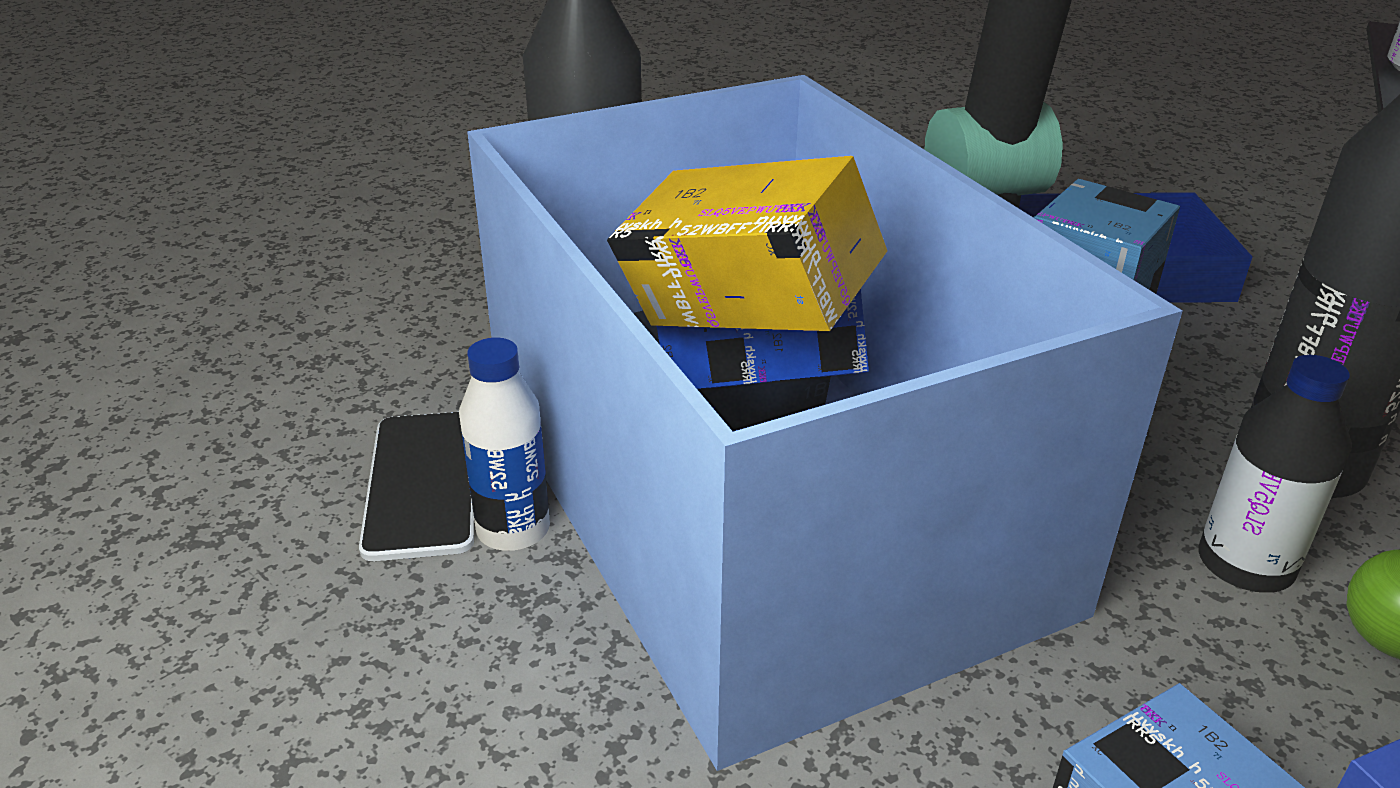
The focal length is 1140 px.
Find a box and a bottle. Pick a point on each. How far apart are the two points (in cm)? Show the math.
Box: pixel (752, 245), depth ≈ 61.0 cm
Bottle: pixel (503, 449), depth ≈ 70.0 cm
Difference in the image plane ≈ 18.7 cm
Depth difference = 70.0 - 61.0 = 9.0 cm
Distance = √(difference in the image plane² + depth difference²) = √(18.7² + 9.0²) = 20.8 cm
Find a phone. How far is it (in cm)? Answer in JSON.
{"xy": [417, 490], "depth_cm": 78.4}
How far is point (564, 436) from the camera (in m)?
0.73
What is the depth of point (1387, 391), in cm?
74.5
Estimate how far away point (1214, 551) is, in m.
0.73
